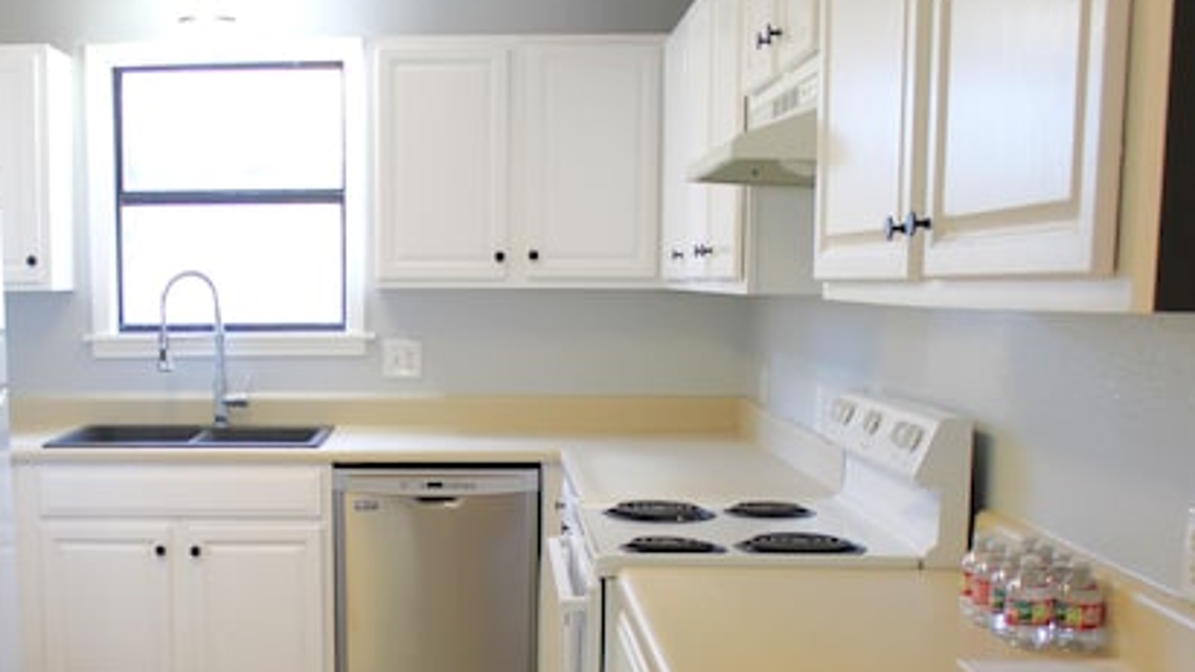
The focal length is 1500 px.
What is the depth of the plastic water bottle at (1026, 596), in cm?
202.9
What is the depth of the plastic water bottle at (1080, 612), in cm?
198.2
